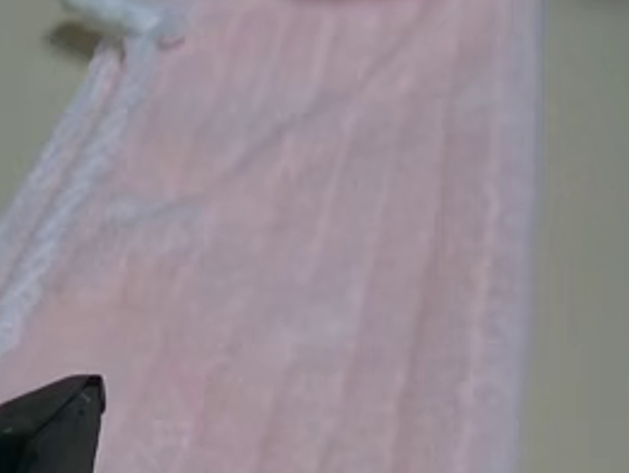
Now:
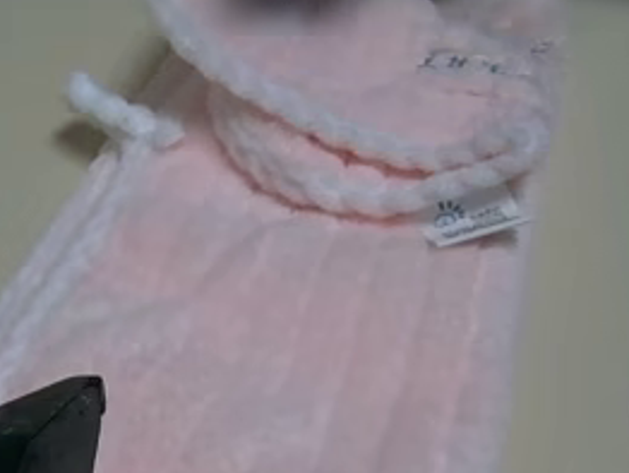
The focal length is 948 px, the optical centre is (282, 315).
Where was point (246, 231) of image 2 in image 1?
[266, 124]
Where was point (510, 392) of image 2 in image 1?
[541, 270]
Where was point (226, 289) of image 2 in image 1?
[251, 181]
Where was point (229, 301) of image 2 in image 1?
[255, 193]
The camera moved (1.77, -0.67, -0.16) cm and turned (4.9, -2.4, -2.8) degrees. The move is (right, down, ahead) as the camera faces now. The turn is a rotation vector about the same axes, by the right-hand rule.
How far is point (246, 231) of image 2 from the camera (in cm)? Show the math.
Same point in image 1: (266, 124)
Lens distortion: small
Without the rotation = (266, 124) rotated by (-4.9, 2.4, 2.8) degrees = (313, 207)
Disparity in x = 313 - 246 = 67 px
Pixels from centre = 313 - 282 = 31 px
Depth = (focal length · move right - pixels from centre · move ahead) / disparity = (948 · 1.77 - 31 · (-0.16)) / 67 = (1677.96 - (-4.96)) / 67 = 1682.92 / 67 = 25.1 cm
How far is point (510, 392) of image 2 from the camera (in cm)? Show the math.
Same point in image 1: (541, 270)
Lens distortion: small
Without the rotation = (541, 270) rotated by (-4.9, 2.4, 2.8) degrees = (584, 365)
Disparity in x = 584 - 510 = 74 px
Pixels from centre = 584 - 282 = 302 px
Depth = (focal length · move right - pixels from centre · move ahead) / disparity = (948 · 1.77 - 302 · (-0.16)) / 74 = (1677.96 - (-48.32)) / 74 = 1726.28 / 74 = 23.3 cm
